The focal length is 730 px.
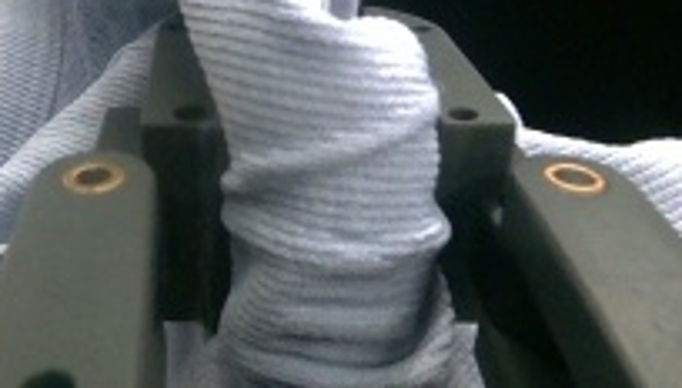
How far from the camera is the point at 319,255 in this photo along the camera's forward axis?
0.080m

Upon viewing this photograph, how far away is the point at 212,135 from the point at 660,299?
0.048 meters

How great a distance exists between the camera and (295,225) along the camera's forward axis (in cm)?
8.1

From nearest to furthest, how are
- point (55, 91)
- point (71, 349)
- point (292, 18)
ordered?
point (71, 349) → point (292, 18) → point (55, 91)

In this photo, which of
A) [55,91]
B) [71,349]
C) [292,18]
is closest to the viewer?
[71,349]

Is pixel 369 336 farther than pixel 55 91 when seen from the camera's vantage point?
No

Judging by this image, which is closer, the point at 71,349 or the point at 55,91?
the point at 71,349

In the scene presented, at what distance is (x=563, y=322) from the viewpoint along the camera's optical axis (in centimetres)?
7.1

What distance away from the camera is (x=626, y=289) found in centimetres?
6.8

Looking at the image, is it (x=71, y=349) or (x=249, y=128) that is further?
(x=249, y=128)

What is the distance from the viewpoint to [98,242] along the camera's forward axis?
67mm

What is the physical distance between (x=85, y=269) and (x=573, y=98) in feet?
4.439

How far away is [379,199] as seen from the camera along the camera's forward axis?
8.1cm

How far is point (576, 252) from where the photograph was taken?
0.235ft

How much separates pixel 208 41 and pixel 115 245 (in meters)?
0.028

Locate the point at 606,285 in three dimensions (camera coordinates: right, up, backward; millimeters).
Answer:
(23, -8, -68)

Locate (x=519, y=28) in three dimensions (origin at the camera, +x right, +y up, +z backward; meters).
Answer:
(0.318, 0.301, -1.346)

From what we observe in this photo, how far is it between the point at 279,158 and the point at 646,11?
1.290m

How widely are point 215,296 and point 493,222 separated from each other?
0.112 ft

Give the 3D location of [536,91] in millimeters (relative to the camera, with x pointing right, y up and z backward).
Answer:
(349, 188, -1366)

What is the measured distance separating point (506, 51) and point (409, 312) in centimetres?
134.9

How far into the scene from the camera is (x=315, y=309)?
0.271ft

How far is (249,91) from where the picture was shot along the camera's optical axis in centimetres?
8.1
